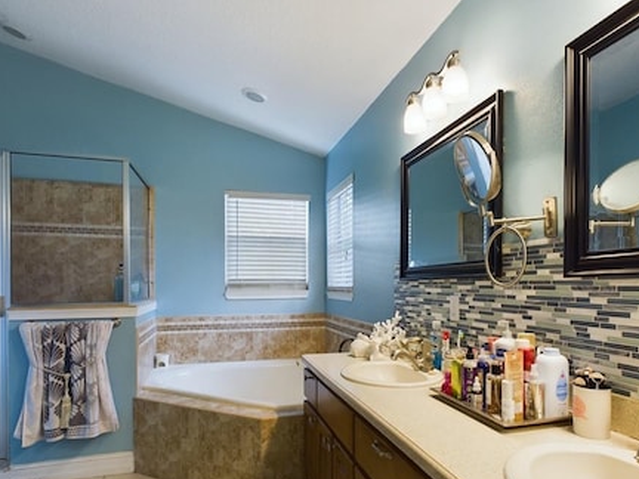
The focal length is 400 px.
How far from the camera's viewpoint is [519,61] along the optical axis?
1.37 m

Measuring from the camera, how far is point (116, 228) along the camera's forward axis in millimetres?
3370

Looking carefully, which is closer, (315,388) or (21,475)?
(315,388)

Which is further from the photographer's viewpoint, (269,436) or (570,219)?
(269,436)

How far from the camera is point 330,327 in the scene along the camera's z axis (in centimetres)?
358

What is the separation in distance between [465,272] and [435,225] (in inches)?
13.7

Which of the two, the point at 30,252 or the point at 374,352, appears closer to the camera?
the point at 374,352

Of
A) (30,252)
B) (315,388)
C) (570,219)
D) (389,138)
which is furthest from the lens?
(30,252)

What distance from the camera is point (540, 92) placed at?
1.27 metres

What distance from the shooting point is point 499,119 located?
143 cm

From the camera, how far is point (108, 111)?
3.60 m

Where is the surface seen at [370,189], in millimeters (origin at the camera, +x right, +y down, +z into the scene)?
(358, -329, 2729)

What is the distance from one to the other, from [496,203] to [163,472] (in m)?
2.49

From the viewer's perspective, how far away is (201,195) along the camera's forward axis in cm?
369

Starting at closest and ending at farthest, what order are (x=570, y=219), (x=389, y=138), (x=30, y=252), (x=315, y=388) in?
(x=570, y=219) → (x=315, y=388) → (x=389, y=138) → (x=30, y=252)

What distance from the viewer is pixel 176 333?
3.51 meters

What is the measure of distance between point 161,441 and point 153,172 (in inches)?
85.5

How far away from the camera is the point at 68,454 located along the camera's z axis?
2.62 meters

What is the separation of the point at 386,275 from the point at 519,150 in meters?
1.24

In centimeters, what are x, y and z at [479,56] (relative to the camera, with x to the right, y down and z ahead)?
(64, -72, 160)

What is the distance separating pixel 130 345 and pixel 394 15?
8.13ft

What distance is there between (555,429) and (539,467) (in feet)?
0.80

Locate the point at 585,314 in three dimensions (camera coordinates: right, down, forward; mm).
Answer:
(734, 206, 1045)
